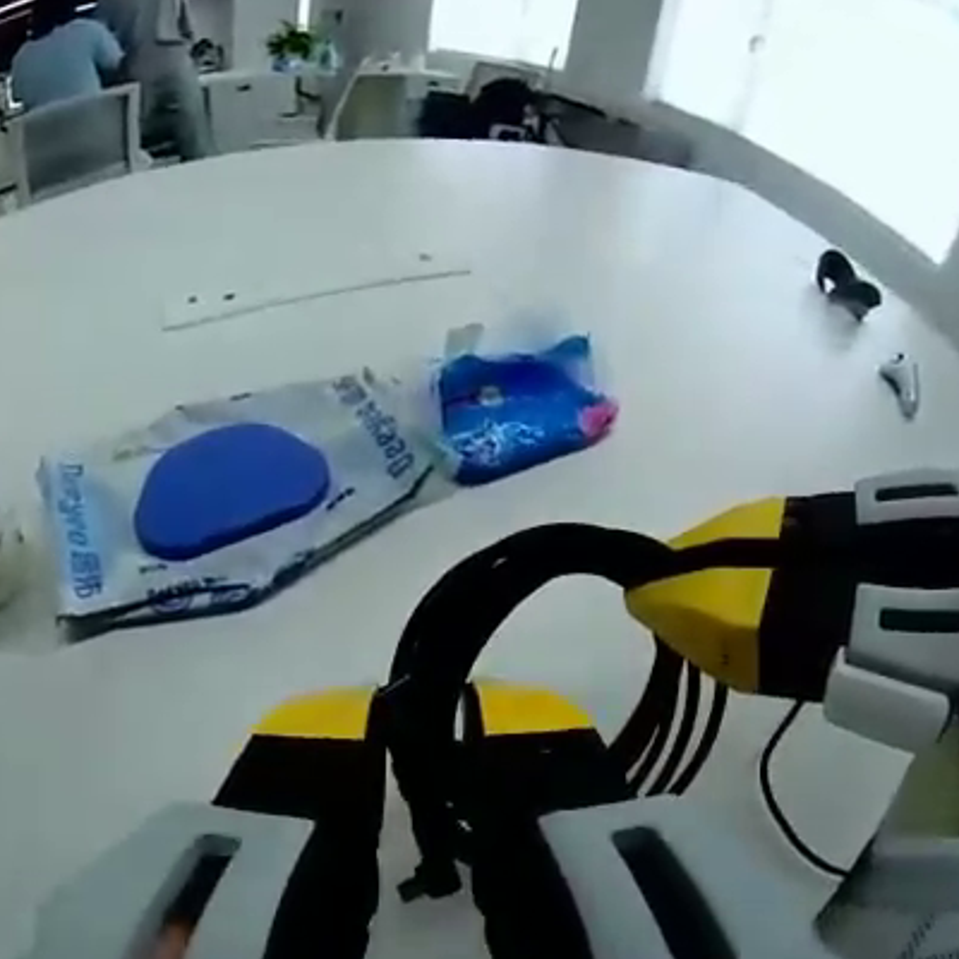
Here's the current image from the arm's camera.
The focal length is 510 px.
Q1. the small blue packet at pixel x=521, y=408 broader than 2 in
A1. yes

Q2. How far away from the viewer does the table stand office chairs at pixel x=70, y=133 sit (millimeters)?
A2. It's 1072 mm away.

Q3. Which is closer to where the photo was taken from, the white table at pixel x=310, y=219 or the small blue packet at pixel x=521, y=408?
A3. The small blue packet sits closer.

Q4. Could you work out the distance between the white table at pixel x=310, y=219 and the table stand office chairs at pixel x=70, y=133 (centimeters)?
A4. About 133.8 cm apart.

